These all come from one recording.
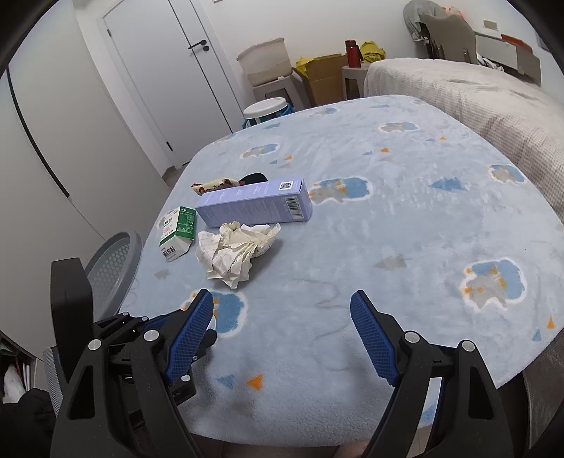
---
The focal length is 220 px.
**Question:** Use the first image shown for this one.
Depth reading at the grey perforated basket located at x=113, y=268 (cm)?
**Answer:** Roughly 43.8 cm.

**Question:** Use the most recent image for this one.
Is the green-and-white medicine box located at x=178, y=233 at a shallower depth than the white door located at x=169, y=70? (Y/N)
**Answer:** Y.

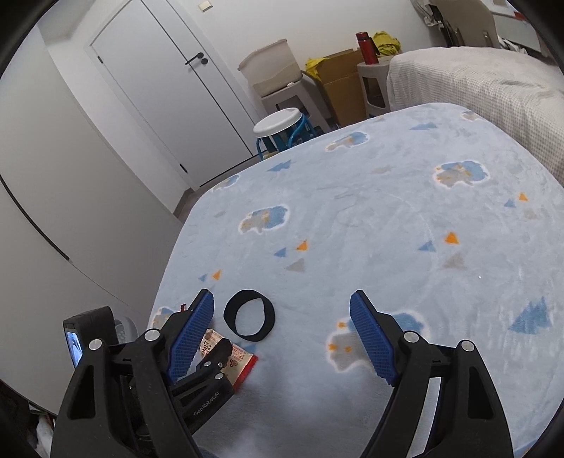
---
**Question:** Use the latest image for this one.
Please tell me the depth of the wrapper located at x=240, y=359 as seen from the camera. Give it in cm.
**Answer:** Roughly 18.9 cm.

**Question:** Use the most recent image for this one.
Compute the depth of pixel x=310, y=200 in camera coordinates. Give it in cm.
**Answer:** Roughly 31.1 cm.

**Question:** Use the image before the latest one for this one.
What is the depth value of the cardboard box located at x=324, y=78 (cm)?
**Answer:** Roughly 116.3 cm.

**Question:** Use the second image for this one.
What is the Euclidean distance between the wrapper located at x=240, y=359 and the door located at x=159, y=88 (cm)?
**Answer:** Roughly 193.8 cm.

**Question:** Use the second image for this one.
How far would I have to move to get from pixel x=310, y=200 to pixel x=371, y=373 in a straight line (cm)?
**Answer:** Roughly 24.0 cm.

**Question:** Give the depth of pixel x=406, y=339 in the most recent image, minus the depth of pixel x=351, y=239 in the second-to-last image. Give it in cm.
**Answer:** -15.3 cm.

